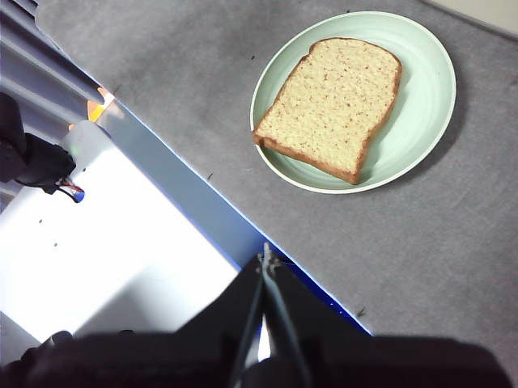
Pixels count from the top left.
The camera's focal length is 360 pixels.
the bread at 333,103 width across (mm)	110
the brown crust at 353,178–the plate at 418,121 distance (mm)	86
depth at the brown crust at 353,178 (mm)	328
